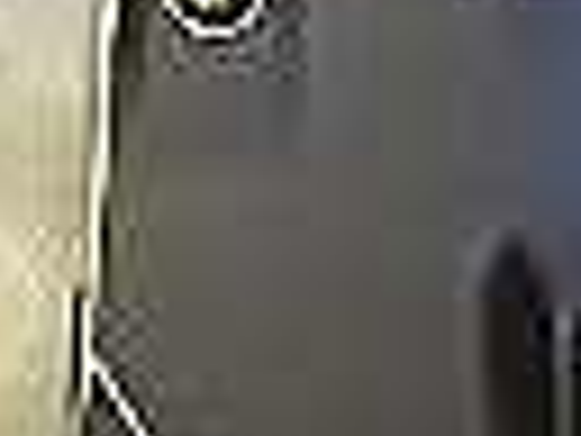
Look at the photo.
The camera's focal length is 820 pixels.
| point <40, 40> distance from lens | 76.4cm |
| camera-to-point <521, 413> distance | 41.0cm |
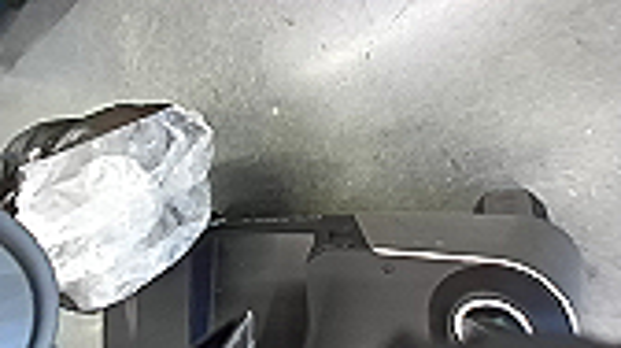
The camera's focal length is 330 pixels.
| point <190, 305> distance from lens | 45.0cm |
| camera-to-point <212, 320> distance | 46.3cm |
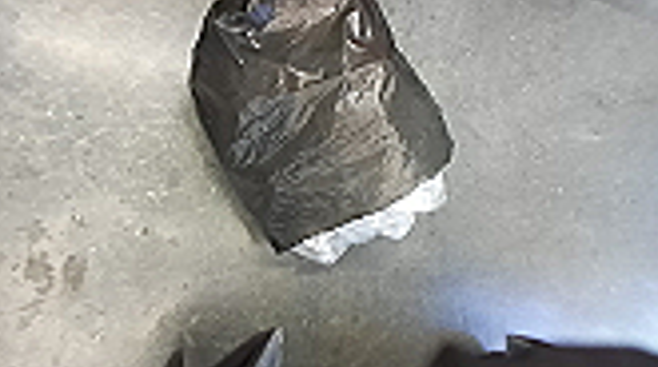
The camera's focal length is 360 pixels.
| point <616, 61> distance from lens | 100.6cm |
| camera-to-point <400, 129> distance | 42.0cm |
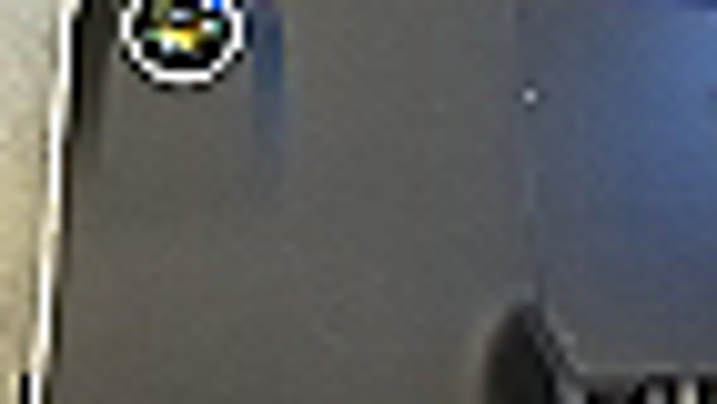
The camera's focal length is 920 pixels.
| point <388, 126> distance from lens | 46.3cm |
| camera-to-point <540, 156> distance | 50.7cm |
